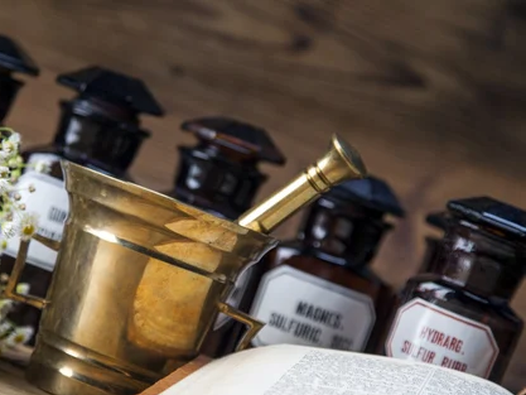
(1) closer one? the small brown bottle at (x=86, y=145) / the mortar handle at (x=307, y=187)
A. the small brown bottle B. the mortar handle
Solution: B
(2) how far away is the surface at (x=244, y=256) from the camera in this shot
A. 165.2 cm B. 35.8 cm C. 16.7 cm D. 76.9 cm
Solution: D
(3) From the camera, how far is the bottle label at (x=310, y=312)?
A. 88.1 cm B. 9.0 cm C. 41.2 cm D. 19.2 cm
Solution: A
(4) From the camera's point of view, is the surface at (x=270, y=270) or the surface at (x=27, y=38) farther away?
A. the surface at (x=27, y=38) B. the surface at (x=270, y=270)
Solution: A
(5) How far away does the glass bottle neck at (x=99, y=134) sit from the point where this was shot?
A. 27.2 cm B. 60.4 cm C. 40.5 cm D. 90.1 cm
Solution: D
